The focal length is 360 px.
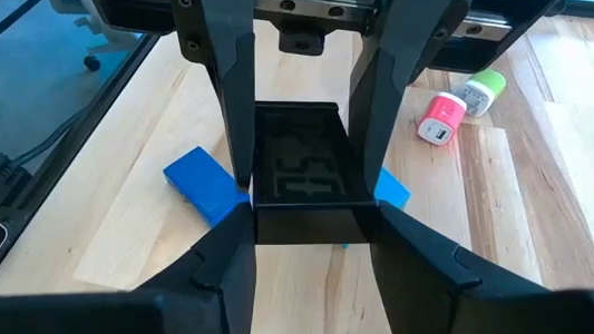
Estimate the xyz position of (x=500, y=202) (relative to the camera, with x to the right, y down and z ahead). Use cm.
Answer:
(15.7, 2.7, 28.3)

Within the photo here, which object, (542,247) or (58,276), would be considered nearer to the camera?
(58,276)

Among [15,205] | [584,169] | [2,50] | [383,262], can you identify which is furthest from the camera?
[2,50]

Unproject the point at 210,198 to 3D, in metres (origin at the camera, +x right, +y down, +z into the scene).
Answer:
(-0.062, 0.022, 0.256)

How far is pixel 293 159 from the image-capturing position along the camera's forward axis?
11.4 cm

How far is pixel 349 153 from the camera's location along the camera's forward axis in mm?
119

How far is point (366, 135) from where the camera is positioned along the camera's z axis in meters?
0.118

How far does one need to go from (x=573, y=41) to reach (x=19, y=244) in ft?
1.880

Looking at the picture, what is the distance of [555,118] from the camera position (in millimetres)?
340

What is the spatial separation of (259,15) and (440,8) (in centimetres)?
7.3

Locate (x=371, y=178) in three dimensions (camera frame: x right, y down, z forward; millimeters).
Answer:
(24, 4, 118)

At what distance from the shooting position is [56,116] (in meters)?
1.395

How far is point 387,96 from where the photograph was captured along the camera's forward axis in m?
0.121

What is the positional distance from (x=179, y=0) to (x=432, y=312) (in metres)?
0.120

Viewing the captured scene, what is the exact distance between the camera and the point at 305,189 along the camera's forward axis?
0.103 meters

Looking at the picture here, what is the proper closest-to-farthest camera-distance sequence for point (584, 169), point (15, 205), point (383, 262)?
point (383, 262)
point (15, 205)
point (584, 169)

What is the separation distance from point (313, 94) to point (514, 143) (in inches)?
7.19

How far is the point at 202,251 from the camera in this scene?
0.240ft

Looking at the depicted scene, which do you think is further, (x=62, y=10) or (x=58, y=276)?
(x=62, y=10)

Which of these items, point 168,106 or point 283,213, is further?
point 168,106

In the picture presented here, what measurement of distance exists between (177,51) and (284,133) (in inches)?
11.81

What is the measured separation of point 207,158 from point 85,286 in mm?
117

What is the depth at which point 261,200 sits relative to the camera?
0.097 metres
